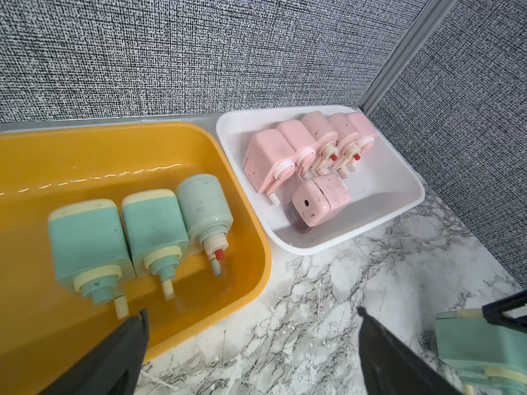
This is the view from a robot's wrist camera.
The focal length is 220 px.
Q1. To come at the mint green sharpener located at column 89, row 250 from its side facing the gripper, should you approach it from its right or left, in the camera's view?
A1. Right

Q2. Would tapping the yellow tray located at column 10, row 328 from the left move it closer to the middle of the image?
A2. Yes

